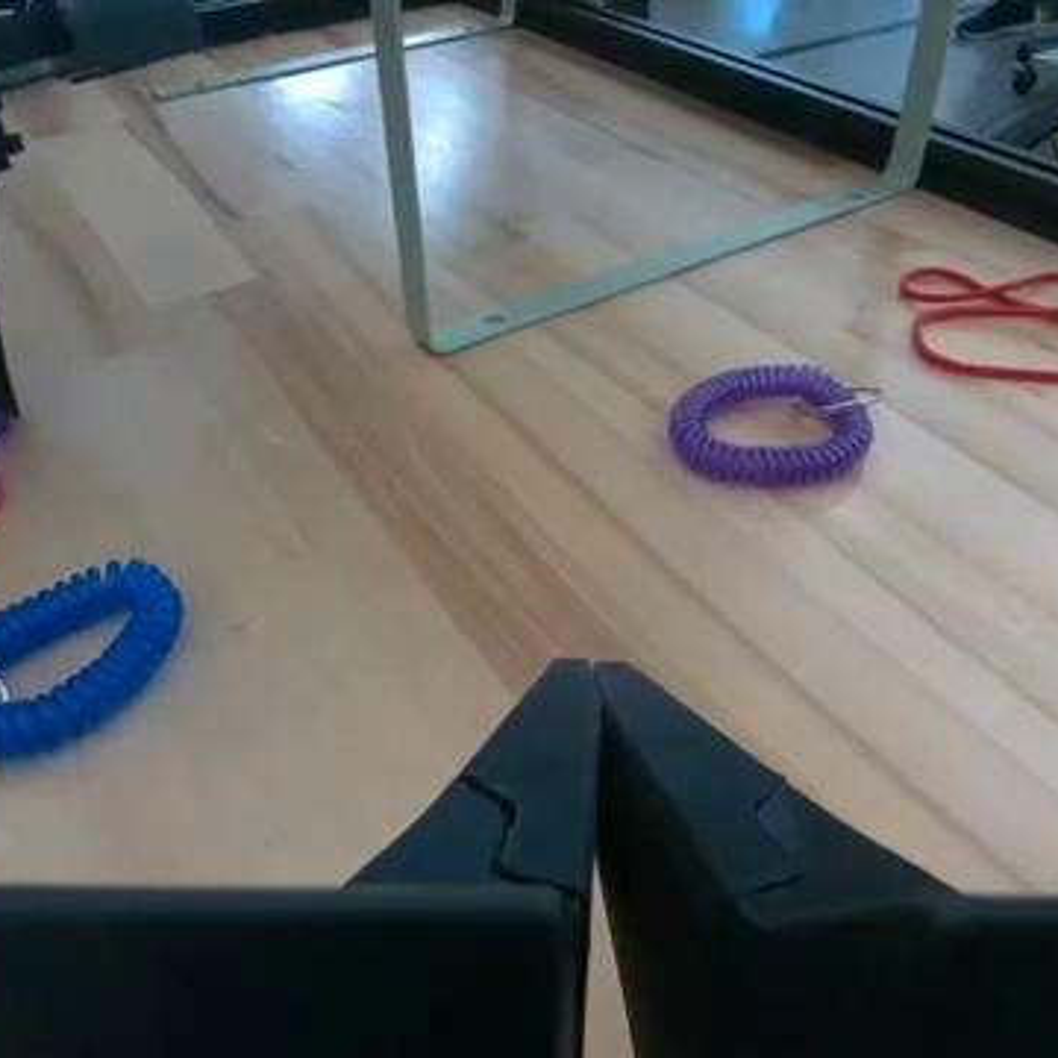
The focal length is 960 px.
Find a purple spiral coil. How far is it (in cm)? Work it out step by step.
Location: (747, 465)
Opposite edges: (671, 426), (871, 426)
Span in the image = 871 - 671 = 200 px
Physical span ≈ 5.3 cm
Distance = focal length * physical span / span in the image = 960 * 5.3 / 200 = 25.4 cm
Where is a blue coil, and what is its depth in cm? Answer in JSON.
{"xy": [16, 730], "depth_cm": 18.6}
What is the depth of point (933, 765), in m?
0.18
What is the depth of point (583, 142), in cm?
43.6
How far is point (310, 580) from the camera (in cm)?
22.7
